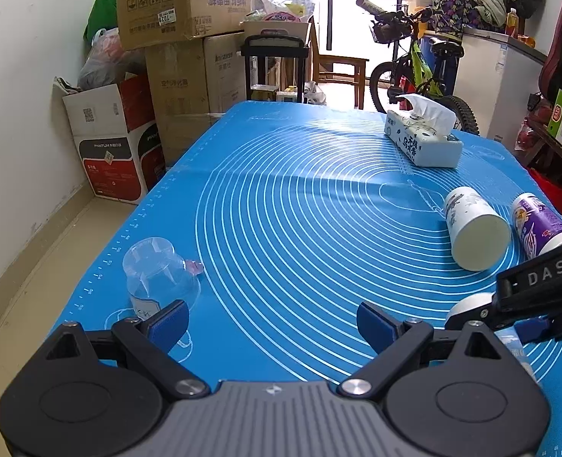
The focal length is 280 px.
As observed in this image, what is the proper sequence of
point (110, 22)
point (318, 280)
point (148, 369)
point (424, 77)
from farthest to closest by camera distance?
point (424, 77), point (110, 22), point (318, 280), point (148, 369)

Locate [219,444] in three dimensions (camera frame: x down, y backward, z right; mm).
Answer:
(40, -40, -11)

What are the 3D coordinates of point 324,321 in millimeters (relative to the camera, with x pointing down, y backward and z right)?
(71, -208, 34)

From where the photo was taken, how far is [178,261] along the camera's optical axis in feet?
0.67

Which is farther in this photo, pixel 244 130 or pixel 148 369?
pixel 244 130

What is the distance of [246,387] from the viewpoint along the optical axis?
2.28 inches

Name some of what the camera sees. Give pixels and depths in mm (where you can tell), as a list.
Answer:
- tissue box (421, 140): 366 mm
- clear plastic cup (160, 275)

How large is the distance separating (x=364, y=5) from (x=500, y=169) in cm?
110.8

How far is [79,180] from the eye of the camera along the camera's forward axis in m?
1.00

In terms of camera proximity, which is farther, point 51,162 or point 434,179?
point 51,162

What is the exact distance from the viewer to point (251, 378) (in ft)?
0.57

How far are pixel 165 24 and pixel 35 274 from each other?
969mm

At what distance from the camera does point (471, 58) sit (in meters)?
1.19

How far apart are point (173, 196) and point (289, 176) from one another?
14.8 centimetres

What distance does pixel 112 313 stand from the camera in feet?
0.67

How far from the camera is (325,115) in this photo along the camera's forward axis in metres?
0.55

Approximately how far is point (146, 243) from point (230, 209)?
123mm

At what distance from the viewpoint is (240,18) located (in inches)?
29.59
